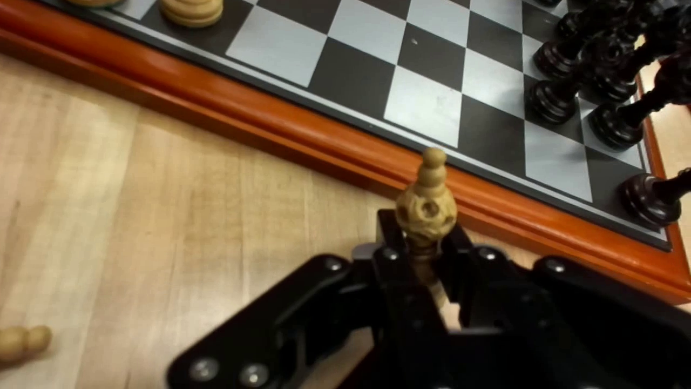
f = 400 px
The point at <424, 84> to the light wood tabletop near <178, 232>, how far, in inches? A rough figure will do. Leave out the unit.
6

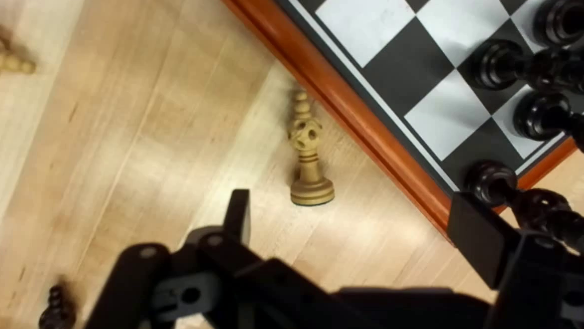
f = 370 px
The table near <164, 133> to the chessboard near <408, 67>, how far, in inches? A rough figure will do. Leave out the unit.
6

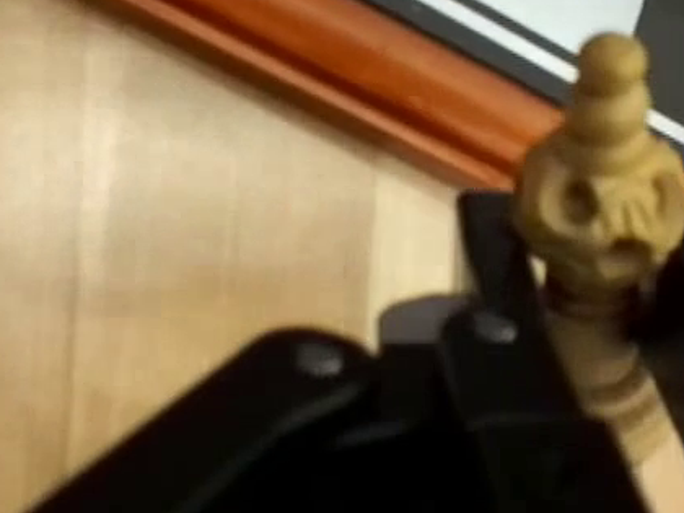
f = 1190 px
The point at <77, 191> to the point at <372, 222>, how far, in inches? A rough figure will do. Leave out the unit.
2

